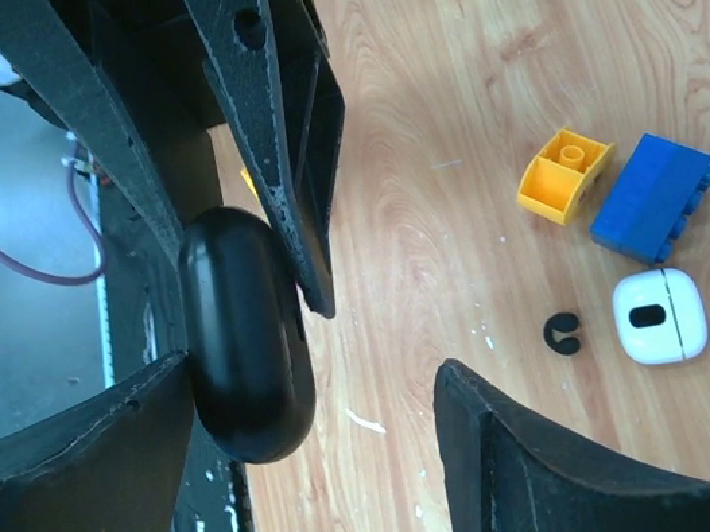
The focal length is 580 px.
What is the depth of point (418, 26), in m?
0.445
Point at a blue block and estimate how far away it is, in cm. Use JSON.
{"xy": [654, 195], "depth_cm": 32.6}
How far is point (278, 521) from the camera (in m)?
0.443
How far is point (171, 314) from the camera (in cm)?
51.6
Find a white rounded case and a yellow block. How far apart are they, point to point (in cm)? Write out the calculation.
White rounded case: pixel (660, 317), depth ≈ 32.3 cm
Yellow block: pixel (565, 177), depth ≈ 33.3 cm
Gap in the image plane ≈ 9.5 cm
Depth gap = 33.3 - 32.3 = 1.0 cm
Total distance = √(gap in the image plane² + depth gap²) = √(9.5² + 1.0²) = 9.6 cm
